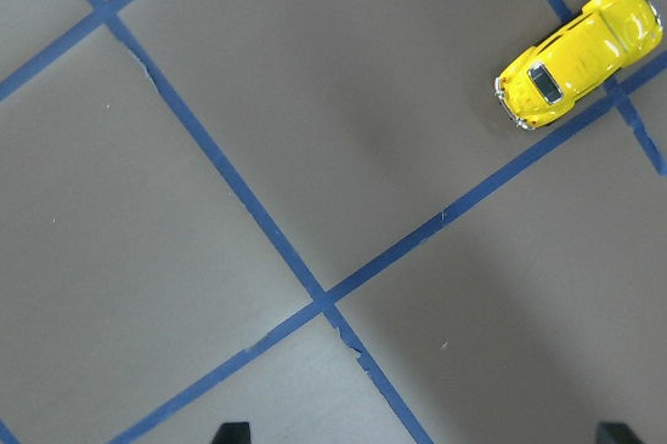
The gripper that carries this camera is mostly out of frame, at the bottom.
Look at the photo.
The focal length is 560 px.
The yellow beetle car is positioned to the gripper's right.
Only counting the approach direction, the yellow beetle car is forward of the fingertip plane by twenty-two centimetres.
